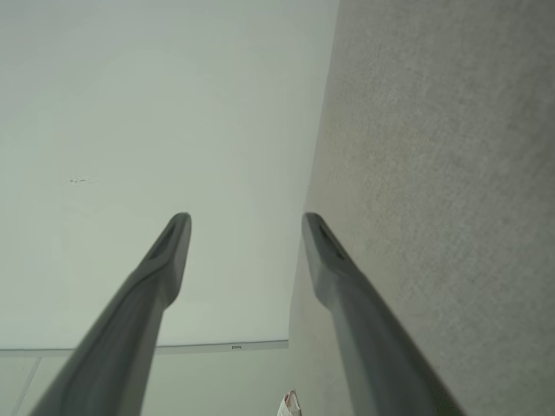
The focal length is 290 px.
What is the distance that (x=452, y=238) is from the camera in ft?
0.55

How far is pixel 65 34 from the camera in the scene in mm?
434

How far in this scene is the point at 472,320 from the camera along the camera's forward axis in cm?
16.0

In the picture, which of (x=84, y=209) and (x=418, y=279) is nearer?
(x=418, y=279)

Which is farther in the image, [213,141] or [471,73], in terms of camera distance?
[213,141]

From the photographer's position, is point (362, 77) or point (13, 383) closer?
point (362, 77)

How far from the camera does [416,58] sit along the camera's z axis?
0.18 metres

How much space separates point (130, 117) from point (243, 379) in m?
1.01

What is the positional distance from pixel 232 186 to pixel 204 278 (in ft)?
1.15

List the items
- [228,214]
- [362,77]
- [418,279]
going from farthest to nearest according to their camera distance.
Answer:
[228,214] > [362,77] > [418,279]

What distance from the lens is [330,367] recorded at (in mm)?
369

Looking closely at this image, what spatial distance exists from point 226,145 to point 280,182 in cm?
15.7

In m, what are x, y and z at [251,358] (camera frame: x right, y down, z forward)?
(-0.104, 0.607, 1.133)

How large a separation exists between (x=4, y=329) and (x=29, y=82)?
2.963 ft

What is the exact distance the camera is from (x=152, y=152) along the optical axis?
1.923 ft

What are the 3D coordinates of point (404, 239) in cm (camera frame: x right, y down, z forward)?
(8.8, 2.2, 20.9)

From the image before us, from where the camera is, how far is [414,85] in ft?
0.62

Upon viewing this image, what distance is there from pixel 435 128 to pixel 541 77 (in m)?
0.06

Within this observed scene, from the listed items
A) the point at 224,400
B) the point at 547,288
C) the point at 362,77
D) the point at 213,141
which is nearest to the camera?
the point at 547,288

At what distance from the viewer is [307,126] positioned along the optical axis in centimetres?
60.2

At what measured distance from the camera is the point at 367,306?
7.2cm

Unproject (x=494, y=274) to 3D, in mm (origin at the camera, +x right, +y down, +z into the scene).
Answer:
(105, 32, 146)

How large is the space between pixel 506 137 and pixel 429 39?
80 mm
